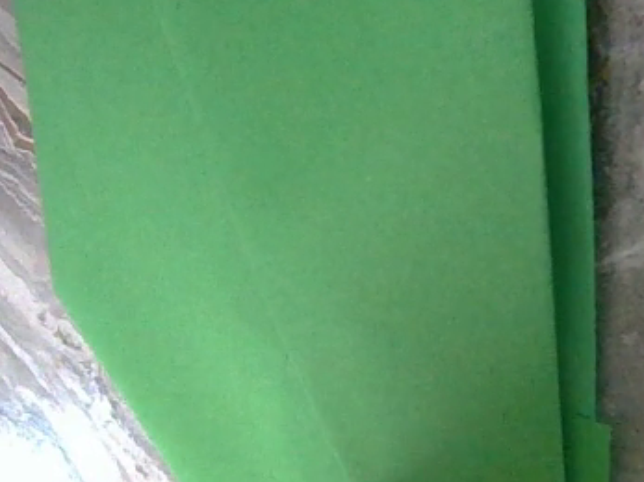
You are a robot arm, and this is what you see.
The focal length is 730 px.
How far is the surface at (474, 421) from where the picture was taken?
0.077 m
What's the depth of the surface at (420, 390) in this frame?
0.081 m
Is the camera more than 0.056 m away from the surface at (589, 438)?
Yes
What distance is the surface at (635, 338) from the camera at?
0.066 m
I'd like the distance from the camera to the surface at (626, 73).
0.062 m
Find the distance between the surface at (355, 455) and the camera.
0.090 m
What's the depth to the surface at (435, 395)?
0.080 m
